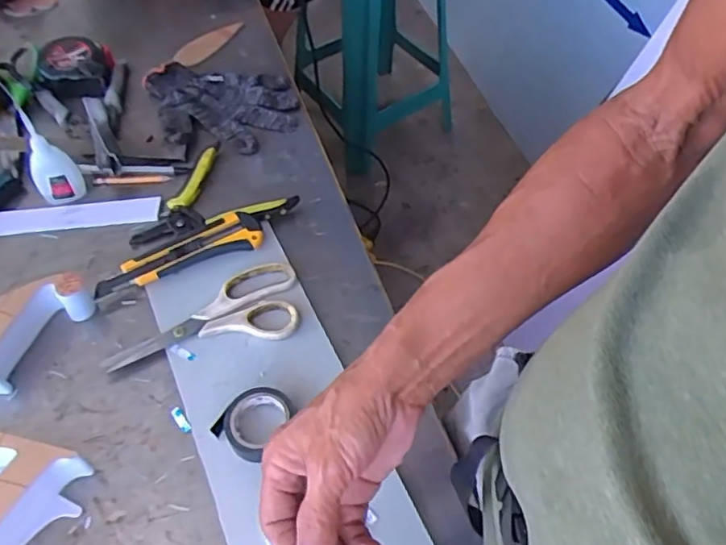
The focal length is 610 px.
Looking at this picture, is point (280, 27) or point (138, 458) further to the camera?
point (280, 27)

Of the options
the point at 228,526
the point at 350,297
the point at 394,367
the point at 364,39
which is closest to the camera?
the point at 394,367

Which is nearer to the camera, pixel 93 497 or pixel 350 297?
pixel 93 497

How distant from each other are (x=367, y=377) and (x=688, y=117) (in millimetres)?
239

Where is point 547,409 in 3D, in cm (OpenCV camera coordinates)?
(9.1, 6.7, 30.2)

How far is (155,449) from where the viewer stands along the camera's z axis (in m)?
0.509

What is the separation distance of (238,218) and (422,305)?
29.9cm

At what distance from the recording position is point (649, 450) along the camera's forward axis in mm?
249

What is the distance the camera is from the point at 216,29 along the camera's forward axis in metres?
0.854

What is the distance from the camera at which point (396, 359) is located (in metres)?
0.369

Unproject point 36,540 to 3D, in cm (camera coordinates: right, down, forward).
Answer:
(-24.9, 20.4, 46.8)

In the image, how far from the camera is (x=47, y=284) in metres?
0.556

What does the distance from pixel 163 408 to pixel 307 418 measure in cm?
21.2

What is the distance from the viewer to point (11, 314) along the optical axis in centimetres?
53.9

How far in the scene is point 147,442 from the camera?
0.514 m

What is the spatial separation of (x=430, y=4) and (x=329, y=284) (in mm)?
1863

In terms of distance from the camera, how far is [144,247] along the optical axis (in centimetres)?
63.4

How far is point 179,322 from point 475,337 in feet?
1.056

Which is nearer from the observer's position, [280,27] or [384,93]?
[280,27]

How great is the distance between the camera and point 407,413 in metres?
0.376

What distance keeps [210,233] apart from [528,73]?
4.860 feet

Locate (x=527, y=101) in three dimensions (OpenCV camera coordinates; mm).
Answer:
(491, -509, 1833)

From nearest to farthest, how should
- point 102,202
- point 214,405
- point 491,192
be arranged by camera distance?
point 214,405, point 102,202, point 491,192
